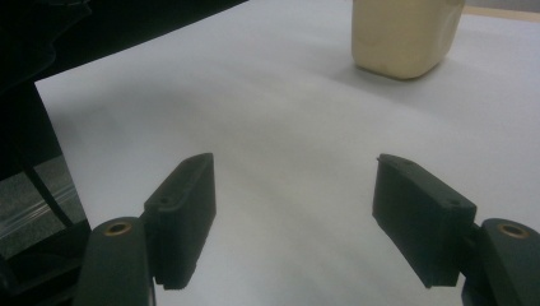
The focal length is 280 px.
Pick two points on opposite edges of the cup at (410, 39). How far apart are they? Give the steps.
Real span ≈ 9.8 cm
Edges: (352, 39), (452, 39)
Span in the image = 452 − 352 = 100 px
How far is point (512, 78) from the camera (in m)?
0.261
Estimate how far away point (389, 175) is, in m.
0.090
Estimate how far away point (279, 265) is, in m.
0.161
